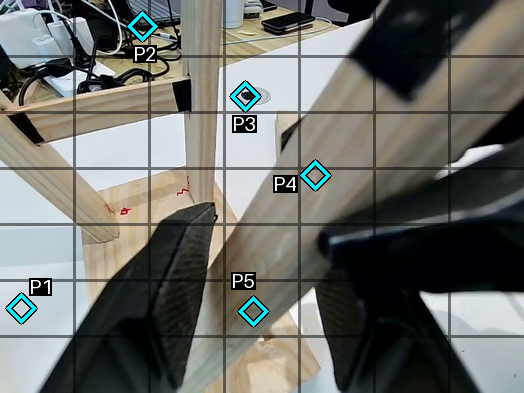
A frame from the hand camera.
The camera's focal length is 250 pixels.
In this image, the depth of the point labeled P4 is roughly 63 mm.
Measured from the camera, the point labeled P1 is 208 mm away.
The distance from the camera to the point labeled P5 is 77 mm.
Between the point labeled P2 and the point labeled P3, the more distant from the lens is the point labeled P2.
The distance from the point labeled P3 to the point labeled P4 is 423 mm.
